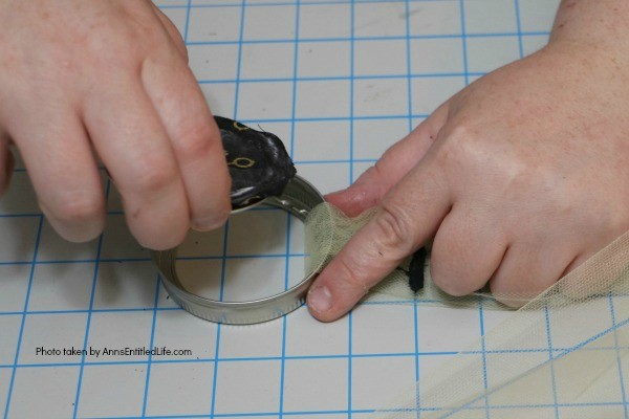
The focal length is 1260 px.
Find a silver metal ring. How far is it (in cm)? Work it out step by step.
Location: (253, 308)
Edge pixels: (194, 314), (322, 201)
Size in the image = sqrt((322 - 194)**2 + (314 - 201)**2) = 171 px
True size ~ 6.7 cm
Distance from the camera = focal length * true size / size in the image = 1260 * 6.7 / 171 = 49.4 cm
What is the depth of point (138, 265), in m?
0.518
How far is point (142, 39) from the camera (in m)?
0.424
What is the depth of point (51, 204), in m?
0.420
